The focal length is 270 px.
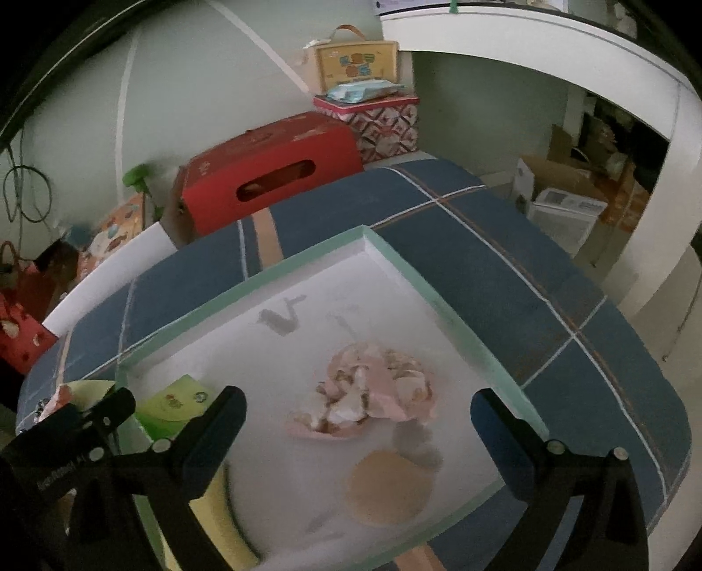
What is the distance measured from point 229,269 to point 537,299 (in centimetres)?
32.1

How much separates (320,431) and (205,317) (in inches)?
5.94

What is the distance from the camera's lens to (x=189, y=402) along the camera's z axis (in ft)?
0.533

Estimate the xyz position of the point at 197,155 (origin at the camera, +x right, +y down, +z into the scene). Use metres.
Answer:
(-0.383, -0.373, 0.493)

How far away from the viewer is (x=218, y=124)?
1.583 feet

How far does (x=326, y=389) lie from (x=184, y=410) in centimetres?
10.6

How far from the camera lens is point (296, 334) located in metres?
0.220

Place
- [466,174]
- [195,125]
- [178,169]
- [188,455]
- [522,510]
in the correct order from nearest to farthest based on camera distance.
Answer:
[188,455], [522,510], [466,174], [195,125], [178,169]

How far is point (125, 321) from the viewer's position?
26.7cm

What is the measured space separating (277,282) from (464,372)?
0.578ft

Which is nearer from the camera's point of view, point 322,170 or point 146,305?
point 146,305

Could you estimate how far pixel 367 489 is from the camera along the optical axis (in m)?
0.146

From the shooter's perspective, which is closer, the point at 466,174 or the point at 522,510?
the point at 522,510

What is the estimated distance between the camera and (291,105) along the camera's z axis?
0.527 m

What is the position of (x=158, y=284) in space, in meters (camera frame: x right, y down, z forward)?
(-0.270, -0.035, 0.297)

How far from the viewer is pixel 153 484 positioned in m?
0.045

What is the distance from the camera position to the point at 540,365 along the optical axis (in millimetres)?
170

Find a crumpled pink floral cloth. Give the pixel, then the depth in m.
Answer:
(373,391), 0.150 m
